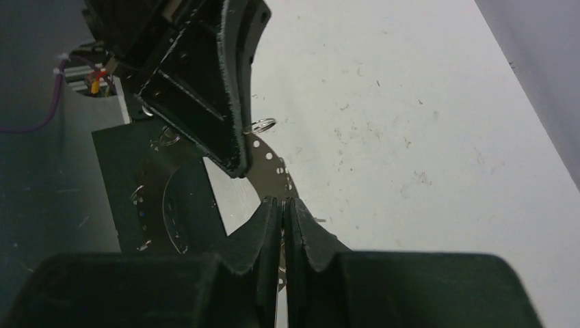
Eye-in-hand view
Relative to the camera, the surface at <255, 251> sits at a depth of 0.078 meters.
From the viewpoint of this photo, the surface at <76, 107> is 0.413 meters away.
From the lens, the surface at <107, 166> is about 0.401 meters away.
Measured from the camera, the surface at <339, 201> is 0.473 meters away.
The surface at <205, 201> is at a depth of 0.422 meters.
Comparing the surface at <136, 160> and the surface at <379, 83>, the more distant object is the surface at <379, 83>.
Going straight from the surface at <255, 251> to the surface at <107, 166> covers 0.401 meters.
